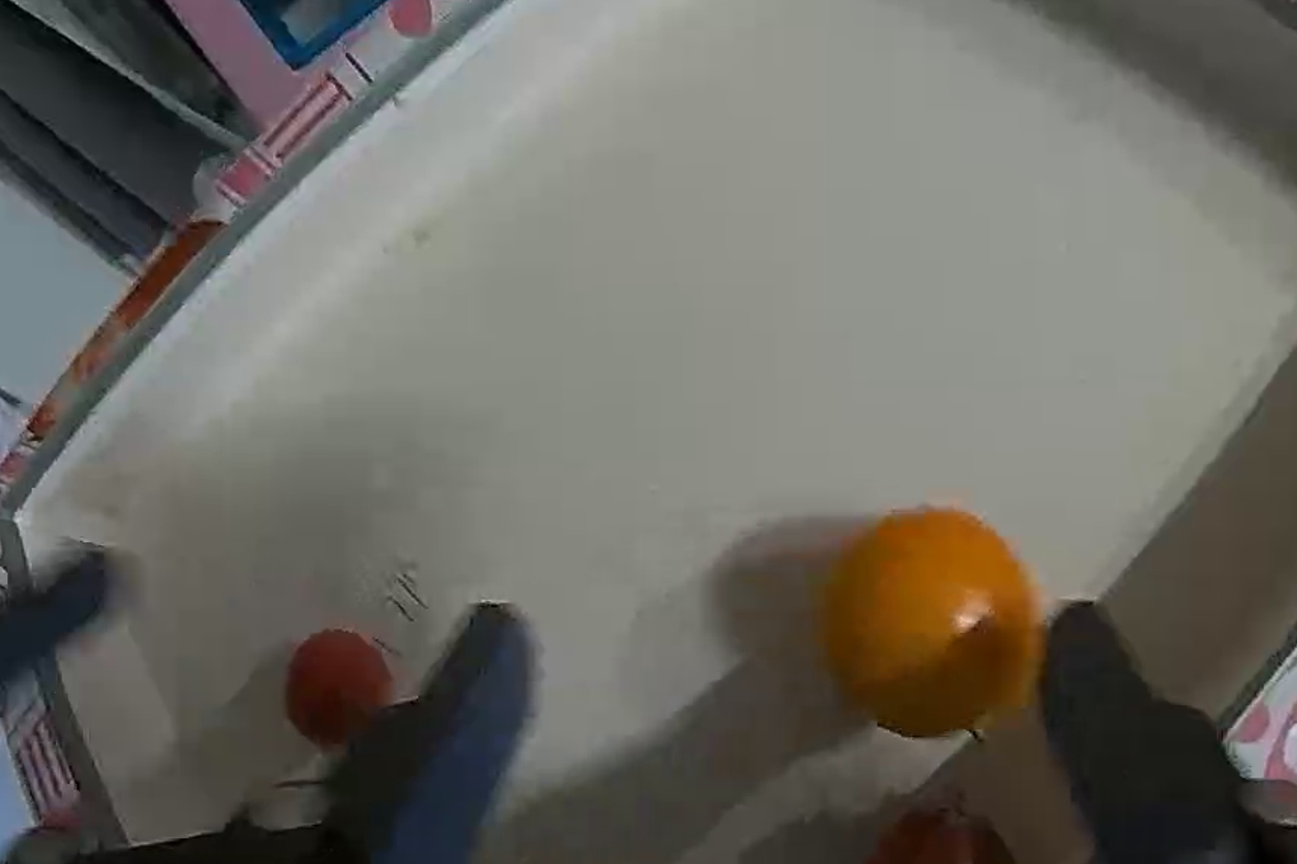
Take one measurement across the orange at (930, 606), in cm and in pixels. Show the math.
Physical size: about 3.5 cm
Edge pixels: (930, 508), (930, 737)
Size in pixels = 737 - 508 = 229 px
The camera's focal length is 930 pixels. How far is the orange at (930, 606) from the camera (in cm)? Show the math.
Distance = focal length * physical size / size in pixels = 930 * 3.5 / 229 = 14.2 cm
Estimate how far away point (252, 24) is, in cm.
84.6
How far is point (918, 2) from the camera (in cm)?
21.6
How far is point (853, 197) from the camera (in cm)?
19.7
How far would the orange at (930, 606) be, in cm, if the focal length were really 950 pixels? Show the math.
Distance = focal length * physical size / size in pixels = 950 * 3.5 / 229 = 14.5 cm
